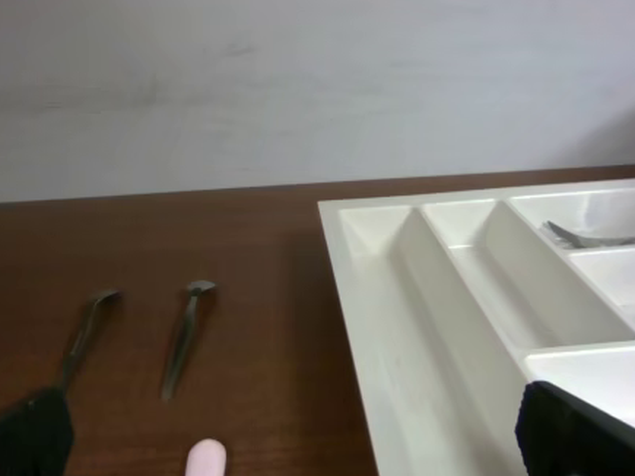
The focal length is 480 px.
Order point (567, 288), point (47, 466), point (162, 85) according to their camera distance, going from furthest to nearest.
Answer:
1. point (162, 85)
2. point (567, 288)
3. point (47, 466)

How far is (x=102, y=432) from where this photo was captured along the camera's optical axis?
298 mm

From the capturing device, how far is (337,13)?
0.54 m

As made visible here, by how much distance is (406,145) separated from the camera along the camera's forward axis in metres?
0.62

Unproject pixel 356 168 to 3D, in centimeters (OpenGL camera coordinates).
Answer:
(5.1, 9.1, -62.6)

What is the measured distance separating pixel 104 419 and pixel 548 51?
23.65 inches

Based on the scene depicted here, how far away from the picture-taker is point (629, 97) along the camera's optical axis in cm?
60.7

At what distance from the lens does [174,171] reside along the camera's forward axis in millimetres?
608

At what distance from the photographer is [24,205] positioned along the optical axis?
607 mm

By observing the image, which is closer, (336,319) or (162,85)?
(336,319)

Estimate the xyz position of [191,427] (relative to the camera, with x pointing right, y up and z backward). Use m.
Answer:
(-0.081, -0.122, -0.302)

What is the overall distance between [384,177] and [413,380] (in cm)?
34.6

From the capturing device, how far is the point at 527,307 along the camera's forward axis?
0.41 m

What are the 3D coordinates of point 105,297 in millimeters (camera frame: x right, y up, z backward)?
(-193, -54, -423)

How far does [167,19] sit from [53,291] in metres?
0.32

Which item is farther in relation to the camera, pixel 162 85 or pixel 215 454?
pixel 162 85

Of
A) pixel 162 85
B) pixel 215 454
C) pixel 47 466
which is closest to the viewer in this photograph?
pixel 47 466

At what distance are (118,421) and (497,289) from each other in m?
0.33

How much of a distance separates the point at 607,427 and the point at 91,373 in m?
0.35

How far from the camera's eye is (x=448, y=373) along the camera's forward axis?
34.6 cm

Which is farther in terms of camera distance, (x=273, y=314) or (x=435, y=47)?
(x=435, y=47)

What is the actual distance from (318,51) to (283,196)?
17.7 centimetres

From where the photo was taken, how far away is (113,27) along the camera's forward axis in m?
0.52
